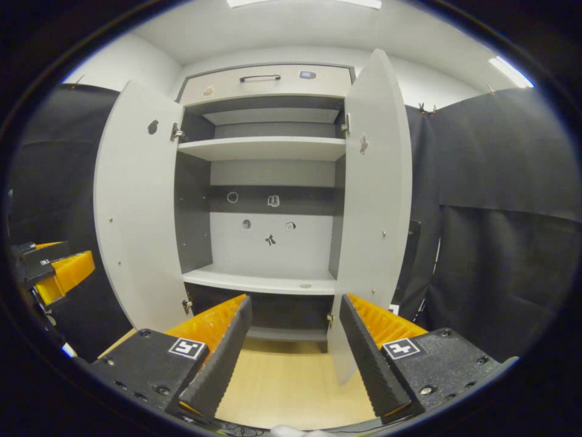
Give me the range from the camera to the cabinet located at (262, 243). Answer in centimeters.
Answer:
83.6
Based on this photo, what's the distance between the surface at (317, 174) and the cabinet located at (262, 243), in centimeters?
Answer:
40.5
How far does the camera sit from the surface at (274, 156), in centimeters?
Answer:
65.4
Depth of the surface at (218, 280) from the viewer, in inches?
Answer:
21.8
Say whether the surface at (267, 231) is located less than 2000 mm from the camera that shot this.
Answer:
yes
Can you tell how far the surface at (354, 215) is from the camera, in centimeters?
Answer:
39.9
